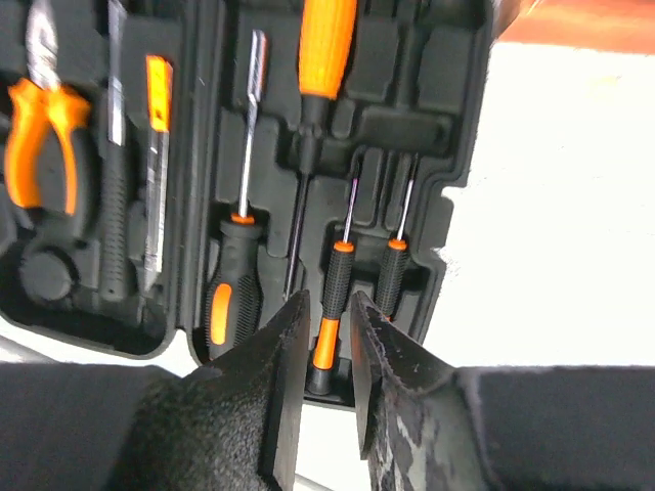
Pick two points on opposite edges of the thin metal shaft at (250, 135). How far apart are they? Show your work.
Real span ≈ 10.2 cm
Endpoints: (243, 217), (260, 31)
Apparent span = √((260 - 243)² + (217 - 31)²) = 187 px
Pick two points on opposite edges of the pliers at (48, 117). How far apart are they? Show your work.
Real span ≈ 4.6 cm
Endpoints: (12, 120), (88, 115)
Apparent span = √((88 - 12)² + (120 - 115)²) = 76 px
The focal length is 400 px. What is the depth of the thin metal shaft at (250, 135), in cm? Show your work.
Distance from the camera = focal length × real span / apparent span = 400 × 10.2 / 187 = 21.8 cm
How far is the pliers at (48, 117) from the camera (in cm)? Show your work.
Distance from the camera = focal length × real span / apparent span = 400 × 4.6 / 76 = 24.2 cm
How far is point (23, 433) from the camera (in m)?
0.031
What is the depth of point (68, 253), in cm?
27.8
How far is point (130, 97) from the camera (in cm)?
22.9
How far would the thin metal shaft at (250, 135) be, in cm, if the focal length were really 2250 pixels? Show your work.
Distance from the camera = focal length × real span / apparent span = 2250 × 10.2 / 187 = 122.7 cm
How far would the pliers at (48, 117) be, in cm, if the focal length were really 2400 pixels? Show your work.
Distance from the camera = focal length × real span / apparent span = 2400 × 4.6 / 76 = 145.3 cm
